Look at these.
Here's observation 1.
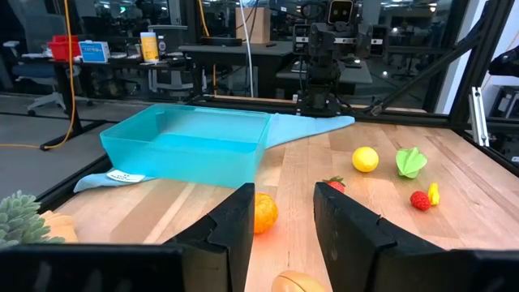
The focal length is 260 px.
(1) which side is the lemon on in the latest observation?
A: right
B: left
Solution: A
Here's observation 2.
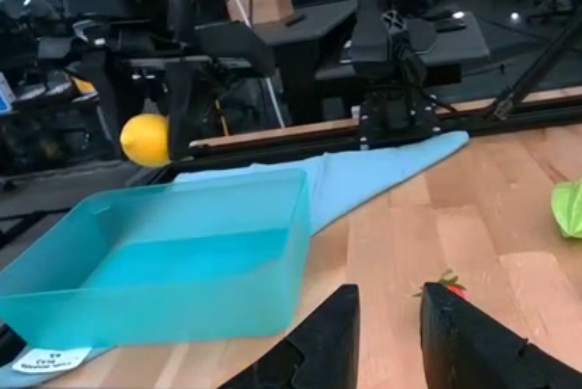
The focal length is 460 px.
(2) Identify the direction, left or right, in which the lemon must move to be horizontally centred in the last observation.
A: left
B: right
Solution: B
